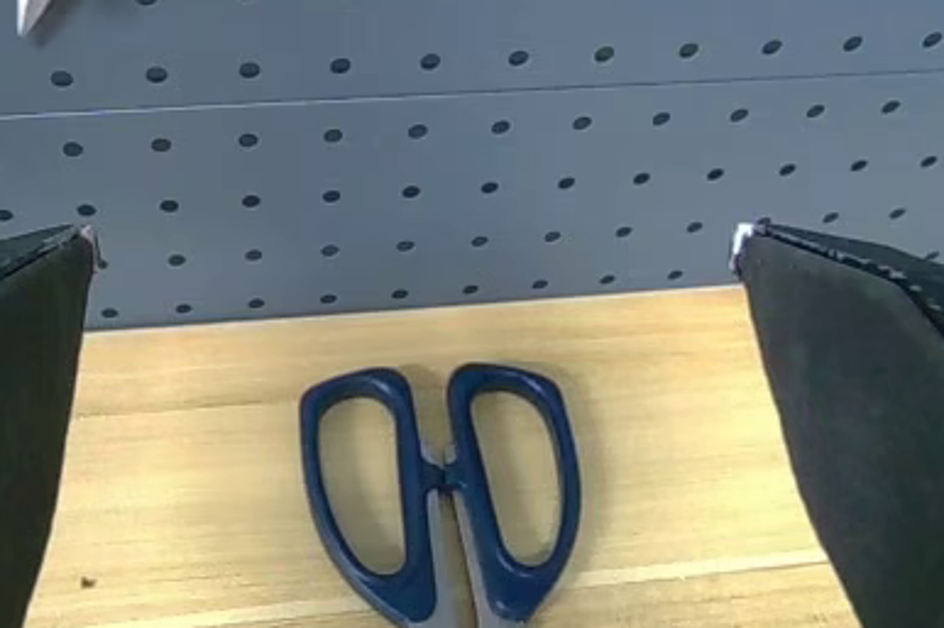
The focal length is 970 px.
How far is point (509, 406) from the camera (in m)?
0.309
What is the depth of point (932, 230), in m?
0.346
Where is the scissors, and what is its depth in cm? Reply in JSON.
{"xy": [512, 587], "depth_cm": 25.9}
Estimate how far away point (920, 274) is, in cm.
8.0
